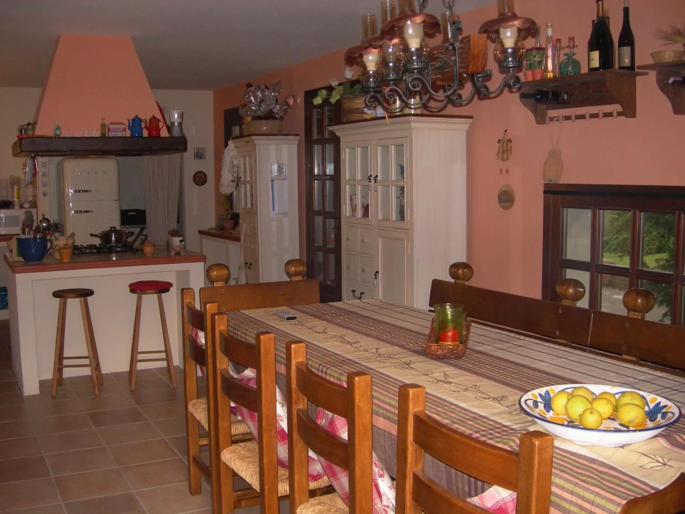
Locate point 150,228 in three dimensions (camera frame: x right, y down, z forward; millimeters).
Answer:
(-2370, -356, 8844)

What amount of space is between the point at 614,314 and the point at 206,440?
178cm

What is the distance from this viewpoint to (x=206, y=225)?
29.0 ft

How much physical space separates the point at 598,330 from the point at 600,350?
0.27 metres

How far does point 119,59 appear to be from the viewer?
5469mm

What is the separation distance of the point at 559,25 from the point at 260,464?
2.86 m

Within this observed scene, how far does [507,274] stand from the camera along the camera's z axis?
4.36 m

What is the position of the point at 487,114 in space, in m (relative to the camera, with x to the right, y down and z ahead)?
(0.90, -0.88, 4.47)

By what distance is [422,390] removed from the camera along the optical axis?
1489 millimetres

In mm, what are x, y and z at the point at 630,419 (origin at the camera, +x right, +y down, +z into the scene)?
(654, 369, 1629)

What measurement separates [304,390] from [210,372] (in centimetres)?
83

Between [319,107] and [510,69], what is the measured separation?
395 centimetres

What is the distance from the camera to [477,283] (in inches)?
182

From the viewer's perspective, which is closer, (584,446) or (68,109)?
(584,446)

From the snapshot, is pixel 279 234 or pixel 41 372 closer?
pixel 41 372

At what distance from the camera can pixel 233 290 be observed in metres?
3.36

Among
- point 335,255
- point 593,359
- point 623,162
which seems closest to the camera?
point 593,359

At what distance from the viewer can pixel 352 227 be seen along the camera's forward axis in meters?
5.11

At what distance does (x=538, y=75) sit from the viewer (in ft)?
12.2

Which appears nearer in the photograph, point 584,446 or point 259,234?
point 584,446

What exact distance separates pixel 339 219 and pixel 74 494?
3.46m

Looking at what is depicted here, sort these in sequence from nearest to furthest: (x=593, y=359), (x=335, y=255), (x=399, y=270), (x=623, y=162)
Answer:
(x=593, y=359), (x=623, y=162), (x=399, y=270), (x=335, y=255)

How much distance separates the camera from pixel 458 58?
2.71 m
